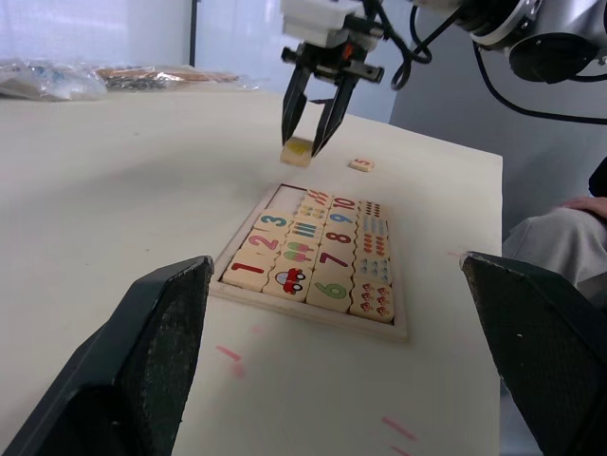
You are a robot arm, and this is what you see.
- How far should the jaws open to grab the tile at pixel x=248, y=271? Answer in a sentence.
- A gripper closing on the tile at pixel x=248, y=271 needs an opening of about 0.028 metres.
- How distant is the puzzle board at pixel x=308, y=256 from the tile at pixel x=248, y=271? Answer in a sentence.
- Taking depth into account, the tile at pixel x=248, y=271 and the puzzle board at pixel x=308, y=256 are 0.052 metres apart.
